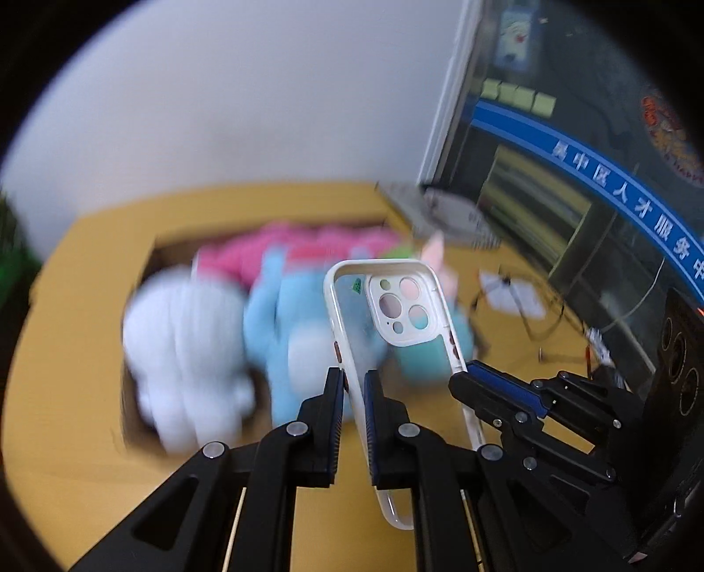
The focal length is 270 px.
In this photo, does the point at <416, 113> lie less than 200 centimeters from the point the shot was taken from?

Yes.

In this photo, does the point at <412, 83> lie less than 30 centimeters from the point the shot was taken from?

No.

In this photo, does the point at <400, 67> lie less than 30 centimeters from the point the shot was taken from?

No.

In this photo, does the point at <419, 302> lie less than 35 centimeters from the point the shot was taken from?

Yes.

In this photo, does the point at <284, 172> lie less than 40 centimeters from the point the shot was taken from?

No.

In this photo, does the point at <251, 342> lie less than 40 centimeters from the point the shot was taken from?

Yes.

